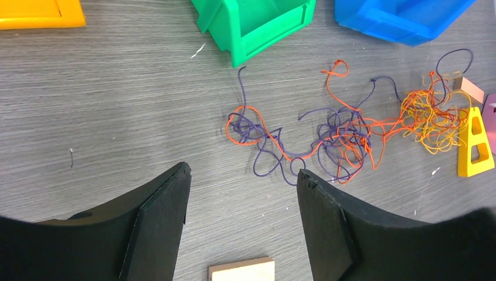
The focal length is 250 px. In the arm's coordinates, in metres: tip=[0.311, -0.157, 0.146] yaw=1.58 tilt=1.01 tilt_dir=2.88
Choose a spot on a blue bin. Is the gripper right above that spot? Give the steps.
Blue bin: pixel (407, 21)
Spot straight below the gripper: (194, 167)
Error right in the image: about 0.269 m
Error up in the image: about 0.195 m
Image right, in the arm's axes = (cos(yaw), sin(yaw)) = (cos(1.58), sin(1.58)) = (-0.009, 1.000)
Image up, in the arm's axes = (-sin(yaw), cos(yaw)) = (-1.000, -0.009)
Move = error right * image right + error up * image up = 0.269 * (-0.009, 1.000) + 0.195 * (-1.000, -0.009) = (-0.197, 0.267) m
Target = tip + move = (0.311, -0.157) + (-0.197, 0.267) = (0.114, 0.110) m
Distance to move = sqrt((-0.197)^2 + 0.267^2) = 0.332 m
Lined up (within 0.02 m)? 0.332 >= 0.02, so no
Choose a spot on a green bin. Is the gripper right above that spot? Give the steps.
Green bin: pixel (247, 24)
Spot straight below the gripper: (194, 167)
Error right in the image: about 0.058 m
Error up in the image: about 0.169 m
Image right, in the arm's axes = (cos(yaw), sin(yaw)) = (cos(1.58), sin(1.58)) = (-0.009, 1.000)
Image up, in the arm's axes = (-sin(yaw), cos(yaw)) = (-1.000, -0.009)
Move = error right * image right + error up * image up = 0.058 * (-0.009, 1.000) + 0.169 * (-1.000, -0.009) = (-0.170, 0.056) m
Target = tip + move = (0.311, -0.157) + (-0.170, 0.056) = (0.141, -0.101) m
Distance to move = sqrt((-0.170)^2 + 0.056^2) = 0.179 m
Lined up (within 0.02 m)? 0.179 >= 0.02, so no
